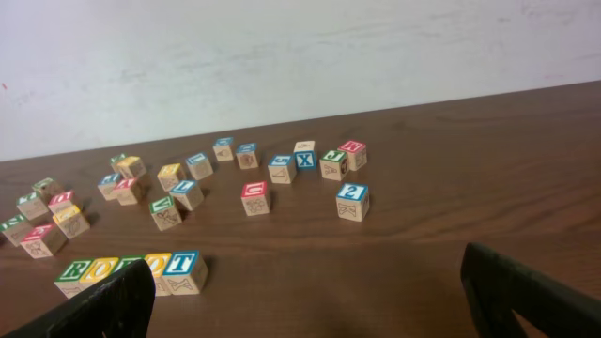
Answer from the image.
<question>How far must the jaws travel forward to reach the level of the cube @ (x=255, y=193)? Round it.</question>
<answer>Something like 26 cm.</answer>
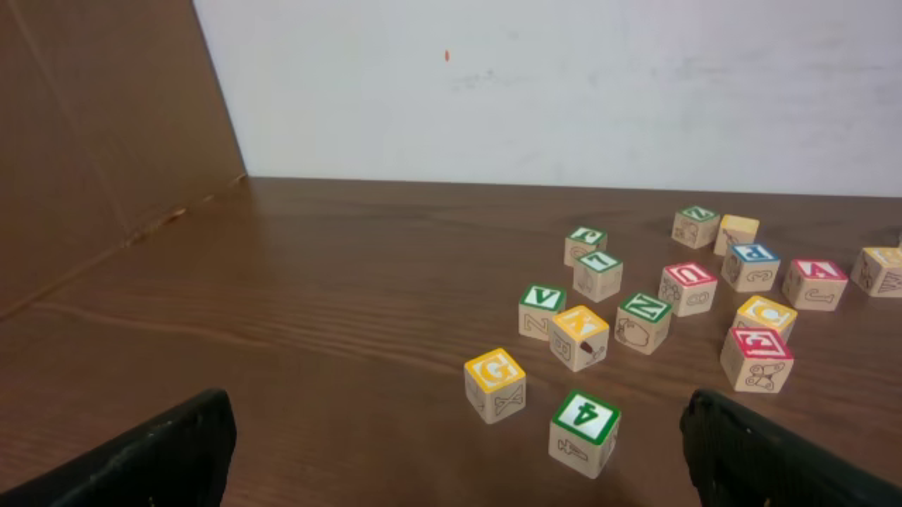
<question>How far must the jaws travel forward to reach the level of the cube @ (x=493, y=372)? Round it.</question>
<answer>Something like 16 cm.</answer>
